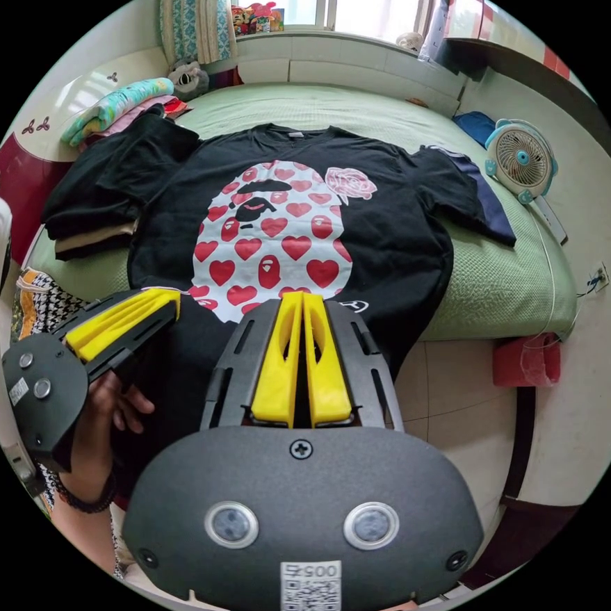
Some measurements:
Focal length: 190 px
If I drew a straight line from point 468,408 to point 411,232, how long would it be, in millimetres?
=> 862 millimetres
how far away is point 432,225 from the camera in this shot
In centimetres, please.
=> 27 centimetres
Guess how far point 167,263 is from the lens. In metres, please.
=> 0.27 metres
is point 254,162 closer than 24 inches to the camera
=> yes
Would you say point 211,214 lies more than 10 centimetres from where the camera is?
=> yes
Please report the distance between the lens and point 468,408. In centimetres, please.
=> 60 centimetres
